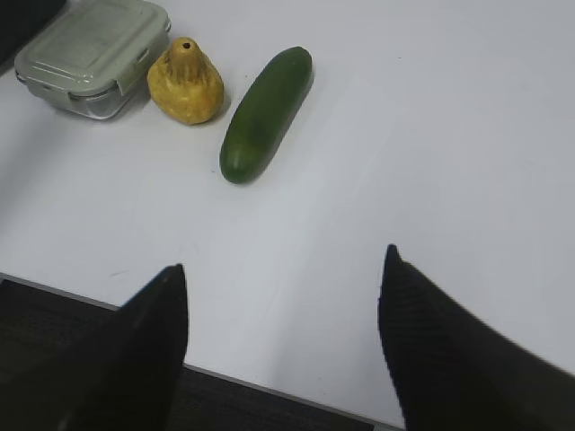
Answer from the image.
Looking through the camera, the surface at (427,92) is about 483 mm away.
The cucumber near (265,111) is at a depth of 409 mm.
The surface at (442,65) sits 509 mm from the camera.
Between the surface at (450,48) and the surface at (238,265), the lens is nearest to the surface at (238,265).
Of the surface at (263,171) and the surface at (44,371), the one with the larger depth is the surface at (263,171).
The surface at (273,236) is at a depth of 377 mm.
